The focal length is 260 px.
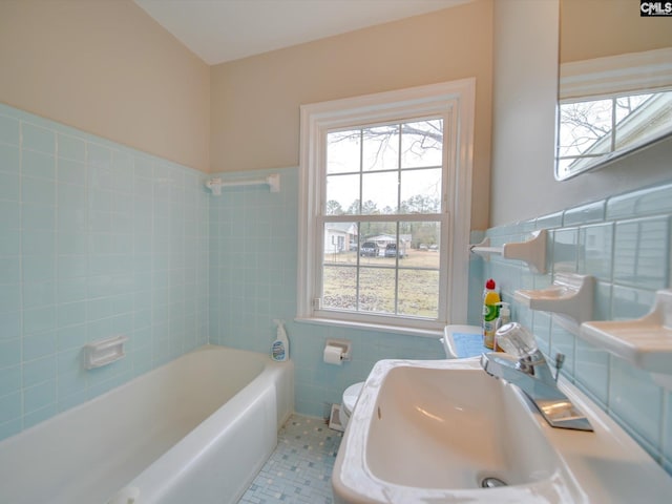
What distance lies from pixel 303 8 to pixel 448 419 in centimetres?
201

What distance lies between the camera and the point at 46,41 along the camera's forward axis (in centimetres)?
112

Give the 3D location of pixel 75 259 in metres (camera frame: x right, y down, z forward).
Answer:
(-1.21, 0.04, 1.22)

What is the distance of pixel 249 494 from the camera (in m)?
1.21

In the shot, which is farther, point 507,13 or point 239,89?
point 239,89

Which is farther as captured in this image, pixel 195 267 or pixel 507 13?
pixel 195 267

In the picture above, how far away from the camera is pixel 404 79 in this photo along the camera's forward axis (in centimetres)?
153

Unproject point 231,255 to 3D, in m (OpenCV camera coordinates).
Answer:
(-0.76, 0.03, 1.92)

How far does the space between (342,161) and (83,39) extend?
4.61 feet

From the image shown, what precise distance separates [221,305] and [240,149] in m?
1.14

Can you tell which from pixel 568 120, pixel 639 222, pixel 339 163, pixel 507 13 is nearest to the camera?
pixel 639 222

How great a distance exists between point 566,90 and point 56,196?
190cm

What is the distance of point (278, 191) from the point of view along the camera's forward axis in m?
1.78

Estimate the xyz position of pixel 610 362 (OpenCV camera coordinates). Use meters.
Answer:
(0.50, 0.20, 0.48)

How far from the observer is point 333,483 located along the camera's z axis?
1.31ft

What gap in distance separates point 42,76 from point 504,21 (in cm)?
206

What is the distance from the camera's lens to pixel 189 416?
1.70 metres

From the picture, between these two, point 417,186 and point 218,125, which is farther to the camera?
point 218,125

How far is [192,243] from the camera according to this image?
187 cm

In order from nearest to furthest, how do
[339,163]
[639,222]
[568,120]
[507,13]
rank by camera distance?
[639,222]
[568,120]
[507,13]
[339,163]

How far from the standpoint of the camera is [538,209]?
33.3 inches

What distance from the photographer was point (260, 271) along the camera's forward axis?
1.85m

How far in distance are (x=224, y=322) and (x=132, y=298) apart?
620 mm
